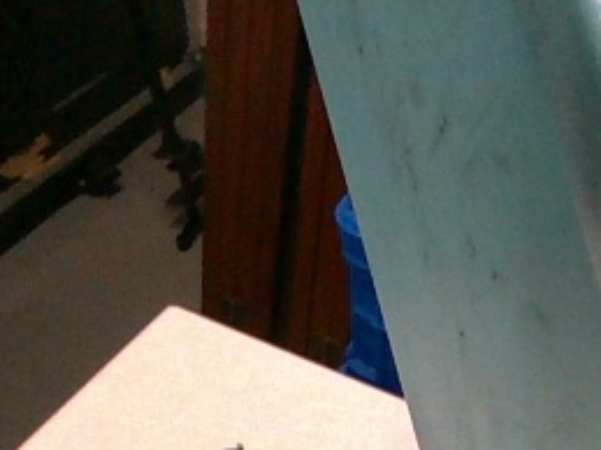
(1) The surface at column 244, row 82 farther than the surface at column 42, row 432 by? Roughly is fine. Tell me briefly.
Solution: About 0.59 m.
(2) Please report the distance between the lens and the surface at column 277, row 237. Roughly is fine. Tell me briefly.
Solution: Roughly 1.23 m.
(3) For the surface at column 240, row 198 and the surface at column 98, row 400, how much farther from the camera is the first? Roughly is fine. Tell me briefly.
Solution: Just about 0.66 m.
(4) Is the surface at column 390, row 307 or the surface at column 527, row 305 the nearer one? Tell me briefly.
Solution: That's the surface at column 527, row 305.
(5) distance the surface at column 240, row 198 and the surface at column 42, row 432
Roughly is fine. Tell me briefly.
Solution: roughly 0.70 m
